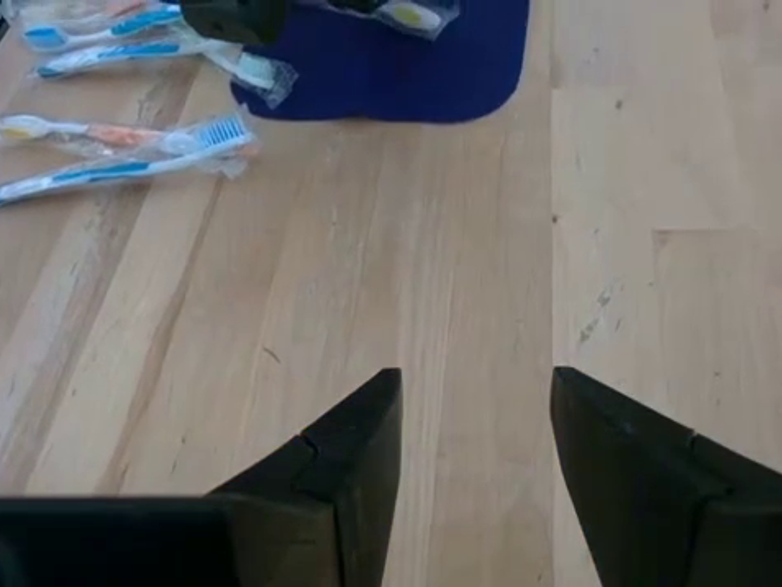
Question for the scene: gripper goes 47 cm ahead in its facing direction — is the blue-accented toothbrush at pixel <48, 38> still beyond it?
a) Yes b) No
Answer: b
For alignment with the blue-accented toothbrush at pixel <48, 38>, what lateral step should the arm take?
a) left 28.0 cm b) right 28.0 cm
Answer: a
Figure out if the end effector must move up or down in its own image frame to point at the blue-accented toothbrush at pixel <48, 38>.
a) down b) up
Answer: b
